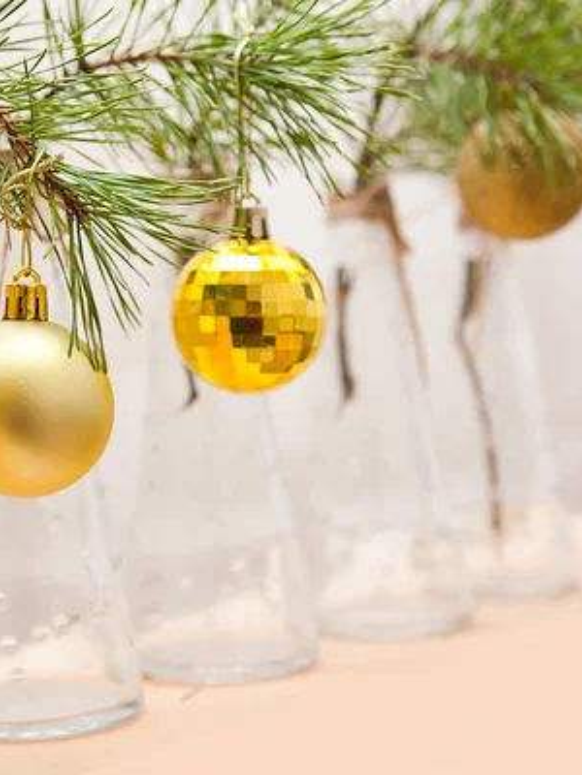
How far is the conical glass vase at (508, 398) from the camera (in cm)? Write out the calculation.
Endpoints: (462, 228), (531, 595)
Actual size ~ 22.4 cm
Size in the image = sqrt((531 - 462)**2 + (595 - 228)**2) = 373 px
Focal length ~ 1250 px
Depth = focal length * actual size / size in the image = 1250 * 22.4 / 373 = 75.1 cm
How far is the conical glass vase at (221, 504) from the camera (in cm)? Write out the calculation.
Endpoints: (169, 275), (242, 683)
Actual size ~ 18.6 cm
Size in the image = sqrt((242 - 169)**2 + (683 - 275)**2) = 414 px
Depth = focal length * actual size / size in the image = 1250 * 18.6 / 414 = 56.2 cm
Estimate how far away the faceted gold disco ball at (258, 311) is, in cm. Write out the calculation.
Endpoints: (247, 205), (247, 393)
Actual size ~ 6.8 cm
Size in the image = 393 - 205 = 188 px
Depth = focal length * actual size / size in the image = 1250 * 6.8 / 188 = 45.2 cm
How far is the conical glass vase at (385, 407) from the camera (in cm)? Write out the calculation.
Endpoints: (361, 206), (385, 638)
Actual size ~ 22.0 cm
Size in the image = sqrt((385 - 361)**2 + (638 - 206)**2) = 433 px
Depth = focal length * actual size / size in the image = 1250 * 22.0 / 433 = 63.5 cm
